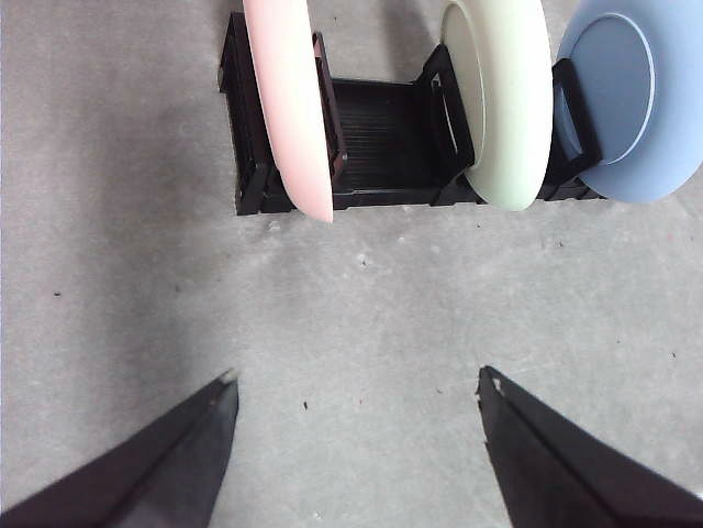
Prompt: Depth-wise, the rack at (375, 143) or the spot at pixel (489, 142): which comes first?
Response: The spot at pixel (489, 142)

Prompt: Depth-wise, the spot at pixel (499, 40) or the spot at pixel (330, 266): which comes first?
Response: The spot at pixel (499, 40)

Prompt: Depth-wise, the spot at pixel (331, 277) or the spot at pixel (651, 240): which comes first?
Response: The spot at pixel (331, 277)

